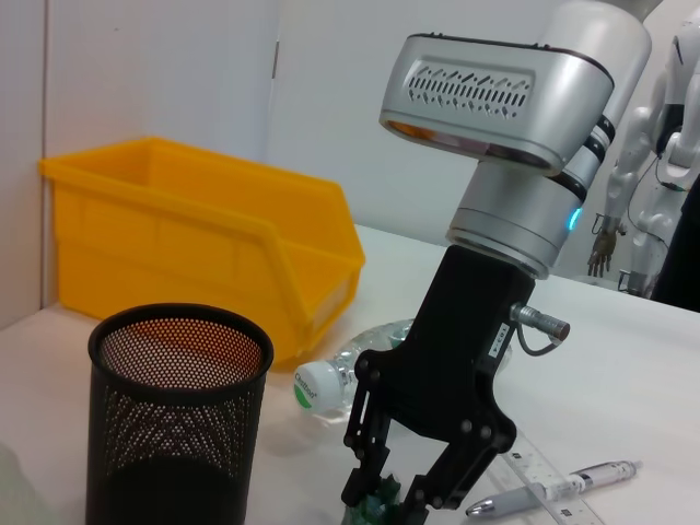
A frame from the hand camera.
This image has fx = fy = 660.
Taking depth into account, the point at (399, 82) and the point at (585, 405) are 339 millimetres apart.
Measured from the camera, the point at (681, 165) is 1708 millimetres away.
The depth of the point at (306, 234) minus the depth of the point at (406, 371) comes out to 250 millimetres.
Between the point at (529, 506) and the point at (399, 82), the one that comes first in depth is the point at (399, 82).
The photo places the point at (585, 405) at a depth of 518 millimetres.
The depth at the point at (424, 206) is 838 millimetres.
